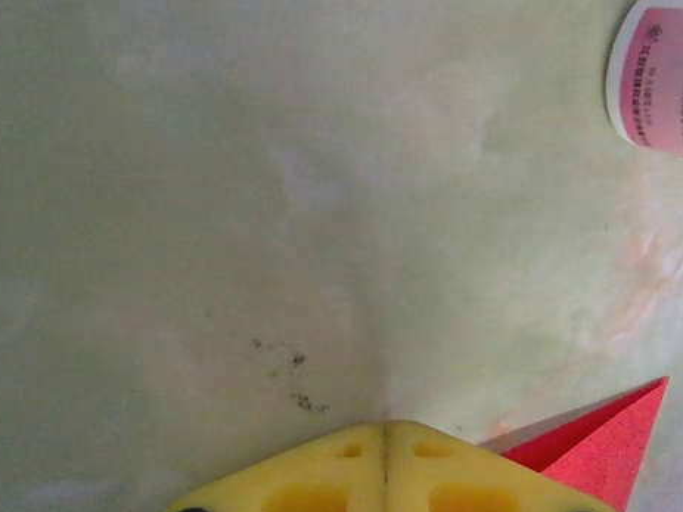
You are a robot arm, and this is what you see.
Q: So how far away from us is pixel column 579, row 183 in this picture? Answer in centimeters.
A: 10.0 centimeters.
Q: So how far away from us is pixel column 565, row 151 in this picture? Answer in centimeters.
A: 9.5 centimeters.
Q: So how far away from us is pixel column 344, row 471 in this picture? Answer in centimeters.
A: 7.4 centimeters.
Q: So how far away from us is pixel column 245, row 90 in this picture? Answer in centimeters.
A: 6.2 centimeters.
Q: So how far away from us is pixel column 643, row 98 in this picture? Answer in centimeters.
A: 8.9 centimeters.
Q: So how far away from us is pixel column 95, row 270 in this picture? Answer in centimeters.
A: 6.1 centimeters.
